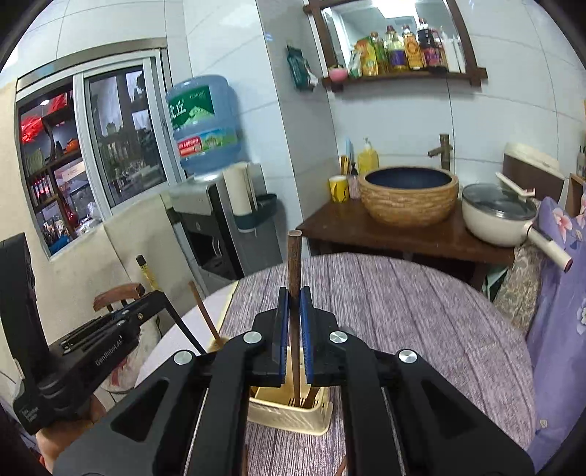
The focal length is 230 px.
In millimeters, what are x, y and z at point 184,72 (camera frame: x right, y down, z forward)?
(-549, -828, 812)

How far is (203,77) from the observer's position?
61.8 cm

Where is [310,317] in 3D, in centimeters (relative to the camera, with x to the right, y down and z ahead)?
(0.7, 3.3, 8.9)

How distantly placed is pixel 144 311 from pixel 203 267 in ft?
3.089

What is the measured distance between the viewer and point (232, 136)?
0.792m

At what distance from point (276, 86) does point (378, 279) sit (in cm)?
71.7

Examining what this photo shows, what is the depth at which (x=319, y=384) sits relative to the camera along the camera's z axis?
0.063 m

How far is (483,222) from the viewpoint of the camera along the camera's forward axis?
18.22 inches

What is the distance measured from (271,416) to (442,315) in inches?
14.47

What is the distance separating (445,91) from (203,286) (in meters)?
1.496

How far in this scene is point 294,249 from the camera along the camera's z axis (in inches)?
4.44

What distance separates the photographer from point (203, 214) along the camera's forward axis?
0.775 meters

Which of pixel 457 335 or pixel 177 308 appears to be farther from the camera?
pixel 177 308

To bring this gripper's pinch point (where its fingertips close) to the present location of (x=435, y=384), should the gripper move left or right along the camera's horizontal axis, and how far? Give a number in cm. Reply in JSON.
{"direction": "right", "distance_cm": 4.1}

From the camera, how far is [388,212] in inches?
26.10

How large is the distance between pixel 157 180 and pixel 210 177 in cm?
35.5

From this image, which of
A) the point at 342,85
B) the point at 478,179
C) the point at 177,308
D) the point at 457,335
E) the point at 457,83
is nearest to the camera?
the point at 457,335

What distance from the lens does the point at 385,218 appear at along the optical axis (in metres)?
0.691

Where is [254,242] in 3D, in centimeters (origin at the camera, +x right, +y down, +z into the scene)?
(-16.2, 2.4, 92.7)

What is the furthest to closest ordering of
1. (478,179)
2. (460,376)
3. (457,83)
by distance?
(478,179), (457,83), (460,376)

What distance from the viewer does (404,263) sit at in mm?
536

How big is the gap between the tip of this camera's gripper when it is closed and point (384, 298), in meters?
0.389

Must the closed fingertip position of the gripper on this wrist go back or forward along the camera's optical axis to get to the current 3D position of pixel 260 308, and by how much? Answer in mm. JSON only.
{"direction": "forward", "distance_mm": 368}

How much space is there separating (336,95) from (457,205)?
2.482 feet

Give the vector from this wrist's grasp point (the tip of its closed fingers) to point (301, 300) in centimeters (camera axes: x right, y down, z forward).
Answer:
(0.3, -0.5, -2.0)

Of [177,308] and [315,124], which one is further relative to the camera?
[177,308]
